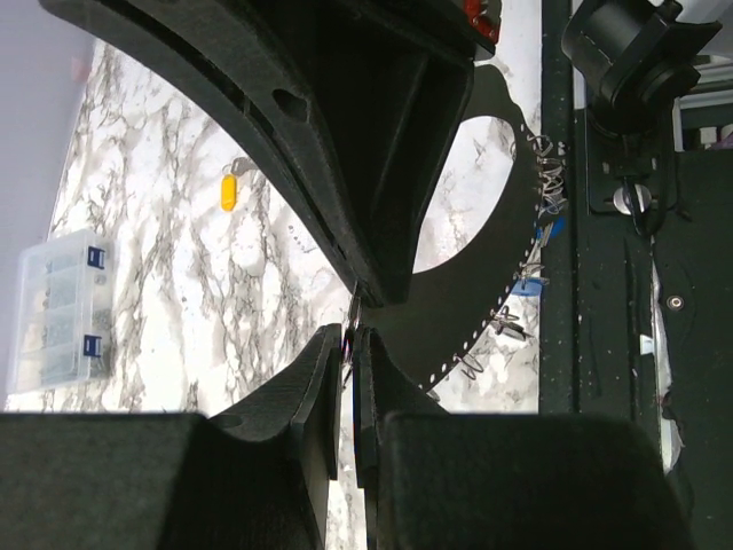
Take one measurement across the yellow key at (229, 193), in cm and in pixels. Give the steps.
Real size ≈ 5.0 cm
Edges: (229, 174), (229, 211)
Size in pixels = 211 - 174 = 37 px
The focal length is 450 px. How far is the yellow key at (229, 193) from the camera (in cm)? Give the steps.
Depth = focal length · real size / size in pixels = 450 · 5.0 / 37 = 60.8 cm
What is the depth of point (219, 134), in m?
0.60
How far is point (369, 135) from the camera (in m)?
0.13
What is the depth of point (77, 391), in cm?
58.9
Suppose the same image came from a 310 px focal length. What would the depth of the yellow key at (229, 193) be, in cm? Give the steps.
Depth = focal length · real size / size in pixels = 310 · 5.0 / 37 = 41.9 cm
